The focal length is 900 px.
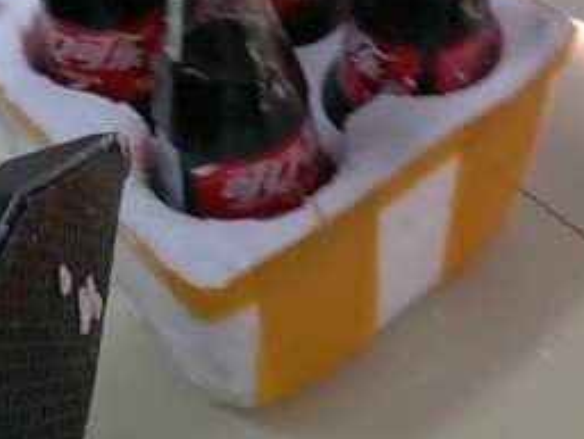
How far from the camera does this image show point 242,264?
24.7cm

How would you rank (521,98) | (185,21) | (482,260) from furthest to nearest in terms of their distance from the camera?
(482,260)
(521,98)
(185,21)

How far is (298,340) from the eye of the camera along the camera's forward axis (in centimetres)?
29.9

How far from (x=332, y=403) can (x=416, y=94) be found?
0.12 m

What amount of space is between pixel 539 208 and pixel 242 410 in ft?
0.50

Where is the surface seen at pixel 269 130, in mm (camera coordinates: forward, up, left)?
(254, 25, 6)

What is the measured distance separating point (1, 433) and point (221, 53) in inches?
7.07

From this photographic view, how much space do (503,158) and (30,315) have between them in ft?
0.84

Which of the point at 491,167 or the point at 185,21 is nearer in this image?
the point at 185,21

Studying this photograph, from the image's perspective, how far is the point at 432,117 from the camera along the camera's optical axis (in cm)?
27.5

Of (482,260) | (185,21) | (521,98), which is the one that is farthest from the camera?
(482,260)

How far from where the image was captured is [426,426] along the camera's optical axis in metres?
0.33

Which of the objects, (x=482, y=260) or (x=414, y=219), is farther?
(x=482, y=260)

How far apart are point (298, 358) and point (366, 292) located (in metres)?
0.03

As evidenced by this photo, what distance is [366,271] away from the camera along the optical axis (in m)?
0.30

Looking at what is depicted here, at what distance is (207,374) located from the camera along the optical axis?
302 mm

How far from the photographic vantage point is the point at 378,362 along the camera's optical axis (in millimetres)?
345

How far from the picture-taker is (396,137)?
0.27 metres

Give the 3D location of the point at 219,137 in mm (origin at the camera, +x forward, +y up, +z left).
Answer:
(251, 23, 20)

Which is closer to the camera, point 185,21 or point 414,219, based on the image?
point 185,21

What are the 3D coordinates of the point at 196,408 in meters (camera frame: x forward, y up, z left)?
(0.336, -0.068, 0.034)

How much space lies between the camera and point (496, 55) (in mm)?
291

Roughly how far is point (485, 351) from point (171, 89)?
0.17 meters
